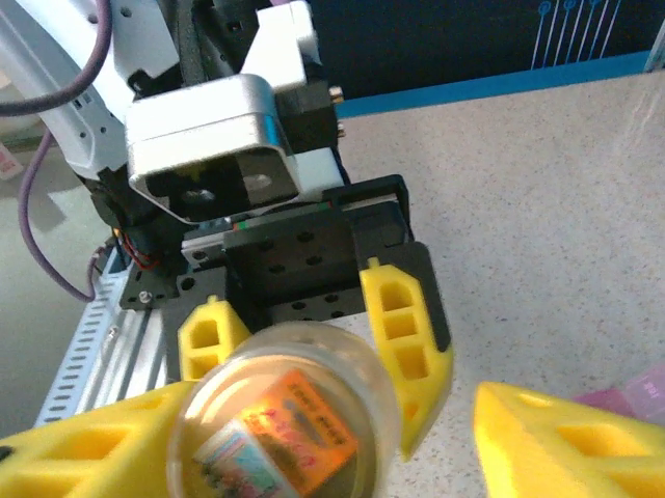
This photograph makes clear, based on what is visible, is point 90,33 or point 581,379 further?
point 581,379

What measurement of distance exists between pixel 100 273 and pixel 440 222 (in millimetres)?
436

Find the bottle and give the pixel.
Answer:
[286,416]

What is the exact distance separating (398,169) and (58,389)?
0.477 meters

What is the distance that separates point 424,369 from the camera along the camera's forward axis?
139 millimetres

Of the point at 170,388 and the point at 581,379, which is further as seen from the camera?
the point at 581,379

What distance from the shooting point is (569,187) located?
489mm

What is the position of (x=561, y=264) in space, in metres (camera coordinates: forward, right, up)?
(0.422, 0.238, -0.011)

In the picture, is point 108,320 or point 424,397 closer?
point 424,397

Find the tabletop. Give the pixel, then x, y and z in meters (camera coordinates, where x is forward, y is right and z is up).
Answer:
[540,208], at (0.475, 0.243, 0.053)

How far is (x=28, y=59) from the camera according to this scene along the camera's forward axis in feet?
1.026

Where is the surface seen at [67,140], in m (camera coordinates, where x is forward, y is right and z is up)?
(0.369, -0.245, 0.103)

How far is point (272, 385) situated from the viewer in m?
0.072

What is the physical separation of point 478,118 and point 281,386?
621 millimetres

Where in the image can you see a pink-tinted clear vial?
[644, 398]

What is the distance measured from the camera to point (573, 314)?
0.385m

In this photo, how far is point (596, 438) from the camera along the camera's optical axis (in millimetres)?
70

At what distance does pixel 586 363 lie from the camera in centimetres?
35.4

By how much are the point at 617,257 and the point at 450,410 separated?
24.3 centimetres

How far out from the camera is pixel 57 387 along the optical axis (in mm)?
422
